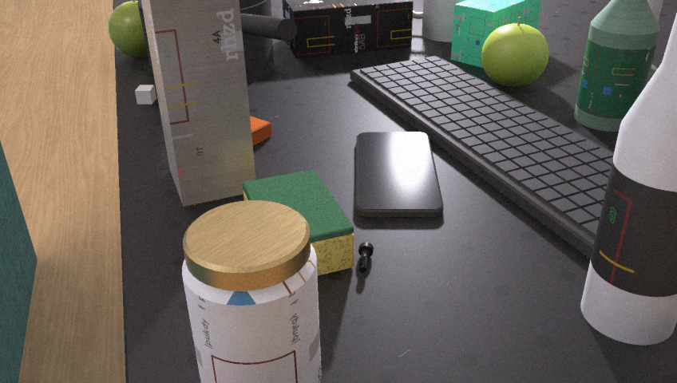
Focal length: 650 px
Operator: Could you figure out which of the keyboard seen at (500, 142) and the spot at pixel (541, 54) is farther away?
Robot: Looks like the spot at pixel (541, 54).
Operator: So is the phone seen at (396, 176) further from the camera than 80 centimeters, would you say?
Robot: No.
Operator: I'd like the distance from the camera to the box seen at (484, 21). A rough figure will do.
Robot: I'd say 84 centimeters.
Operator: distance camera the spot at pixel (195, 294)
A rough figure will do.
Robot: That's 33 centimeters.
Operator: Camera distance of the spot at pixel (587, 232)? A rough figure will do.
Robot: Roughly 51 centimeters from the viewpoint.
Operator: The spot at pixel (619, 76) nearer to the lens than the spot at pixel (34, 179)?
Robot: Yes.
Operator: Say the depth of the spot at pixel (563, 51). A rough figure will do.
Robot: 92 centimeters from the camera.
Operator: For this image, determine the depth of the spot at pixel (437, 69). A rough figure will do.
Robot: Looks like 82 centimeters.
